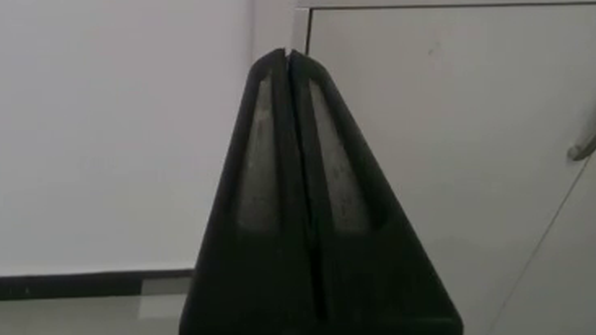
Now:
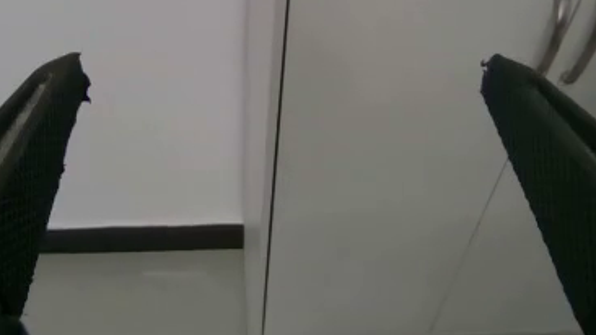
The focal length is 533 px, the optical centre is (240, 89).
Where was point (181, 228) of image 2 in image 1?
[182, 275]
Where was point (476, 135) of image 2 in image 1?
[513, 211]
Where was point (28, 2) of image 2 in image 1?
[13, 48]
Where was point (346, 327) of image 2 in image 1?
out of view
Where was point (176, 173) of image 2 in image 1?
[177, 220]
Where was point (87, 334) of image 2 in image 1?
out of view
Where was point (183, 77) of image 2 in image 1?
[183, 123]
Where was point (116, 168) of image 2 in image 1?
[112, 216]
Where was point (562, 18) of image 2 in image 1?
out of view
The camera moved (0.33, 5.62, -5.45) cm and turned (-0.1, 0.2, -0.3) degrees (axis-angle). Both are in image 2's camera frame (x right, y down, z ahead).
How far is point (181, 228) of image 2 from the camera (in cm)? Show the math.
Match in image 1: (182, 275)
Lens distortion: small
With the camera's turn undone = (182, 275) rotated by (0.1, -0.2, 0.3) degrees = (179, 274)
Shift in y = 274 - 228 = 46 px
Pixels from centre = 274 - 89 = 185 px
Depth = (focal length · move down - pixels from centre · move ahead) / shift = (533 · 5.62 - 185 · (-5.45)) / 46 = (2995.46 - (-1008.25)) / 46 = 4003.71 / 46 = 87.0 cm
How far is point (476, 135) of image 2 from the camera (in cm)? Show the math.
Match in image 1: (513, 211)
Lens distortion: small
With the camera's turn undone = (513, 211) rotated by (0.1, -0.2, 0.3) degrees = (510, 211)
Shift in y = 211 - 135 = 76 px
Pixels from centre = 211 - 89 = 122 px
Depth = (focal length · move down - pixels from centre · move ahead) / shift = (533 · 5.62 - 122 · (-5.45)) / 76 = (2995.46 - (-664.9)) / 76 = 3660.36 / 76 = 48.2 cm
